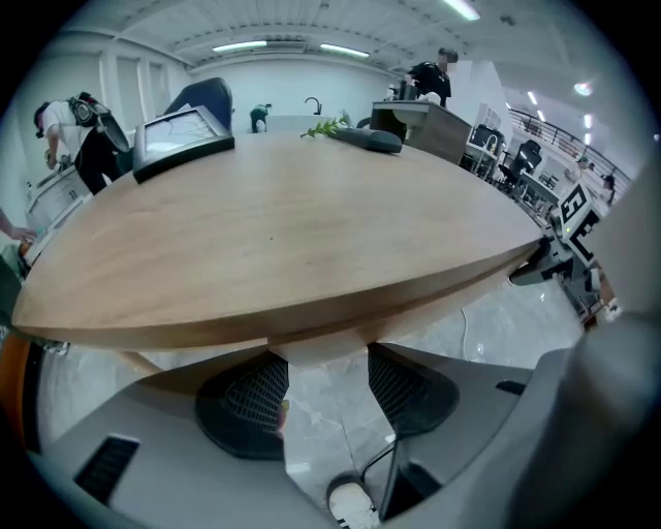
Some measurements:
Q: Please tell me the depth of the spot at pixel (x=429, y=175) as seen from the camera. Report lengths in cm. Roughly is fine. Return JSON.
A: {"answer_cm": 10}
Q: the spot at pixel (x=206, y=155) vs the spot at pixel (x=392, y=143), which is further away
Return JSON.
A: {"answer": "spot at pixel (x=392, y=143)"}
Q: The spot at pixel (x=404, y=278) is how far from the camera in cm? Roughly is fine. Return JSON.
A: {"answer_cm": 3}
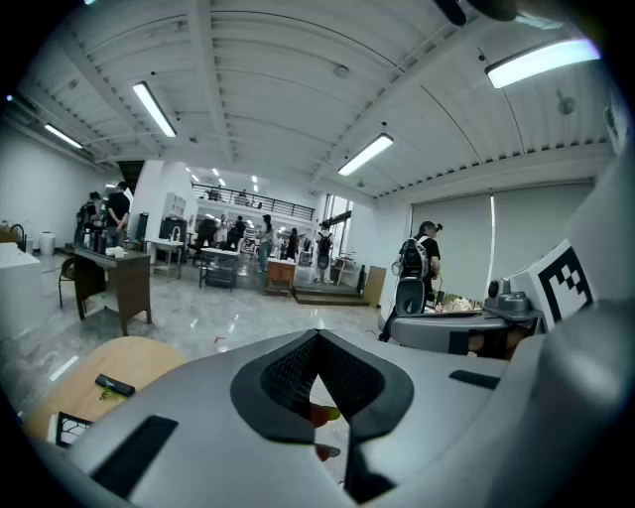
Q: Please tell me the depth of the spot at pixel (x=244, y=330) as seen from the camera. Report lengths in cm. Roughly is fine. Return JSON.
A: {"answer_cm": 158}
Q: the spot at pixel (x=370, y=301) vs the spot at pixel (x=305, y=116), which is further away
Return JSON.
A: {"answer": "spot at pixel (x=370, y=301)"}
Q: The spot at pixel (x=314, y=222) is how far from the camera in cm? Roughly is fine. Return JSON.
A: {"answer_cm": 455}
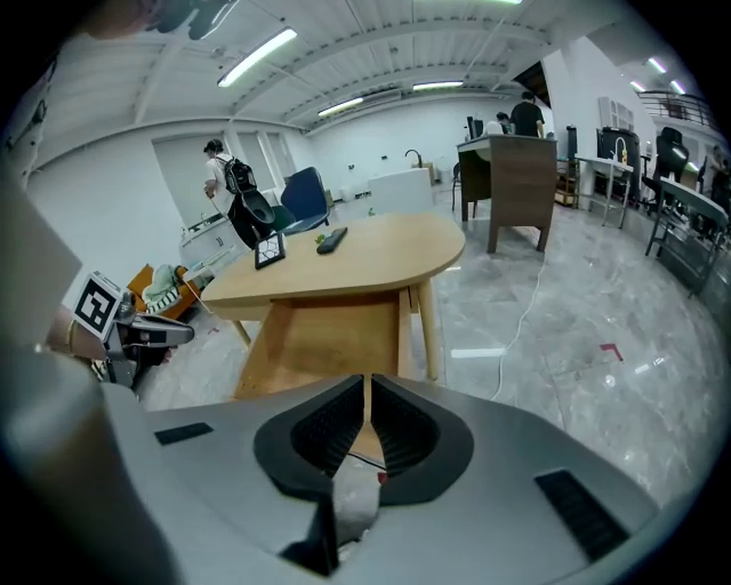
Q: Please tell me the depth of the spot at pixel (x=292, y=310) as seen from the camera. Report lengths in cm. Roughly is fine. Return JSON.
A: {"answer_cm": 47}
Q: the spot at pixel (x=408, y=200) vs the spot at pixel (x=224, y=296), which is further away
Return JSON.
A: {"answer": "spot at pixel (x=408, y=200)"}
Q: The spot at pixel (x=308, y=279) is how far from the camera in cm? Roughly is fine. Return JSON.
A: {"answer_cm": 37}
